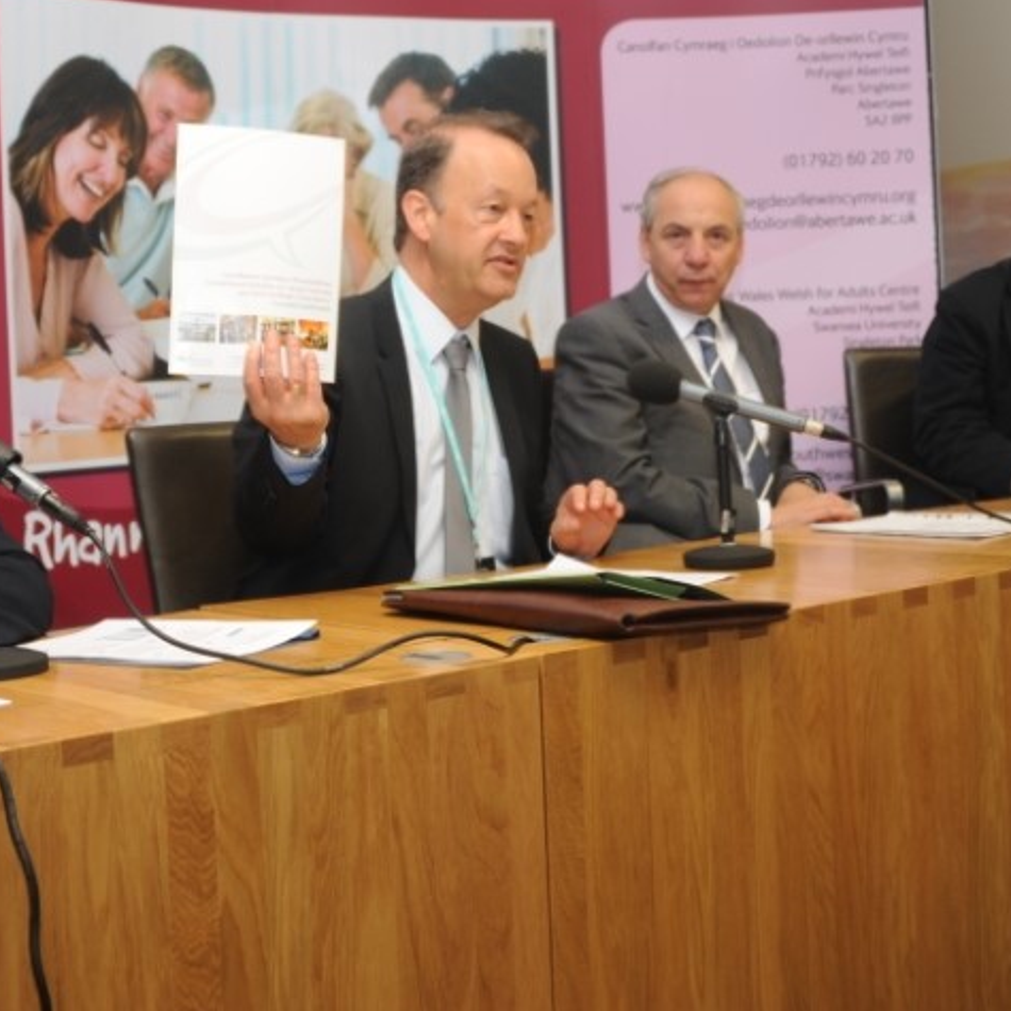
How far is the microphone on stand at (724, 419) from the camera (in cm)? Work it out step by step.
Opposite edges: (638, 362), (766, 566)
Physical size ≈ 32.7 cm
Apparent size = √((766 - 638)² + (566 - 362)²) = 241 px
Focal length ≈ 1810 px
Depth = focal length × physical size / apparent size = 1810 × 32.7 / 241 = 245.6 cm
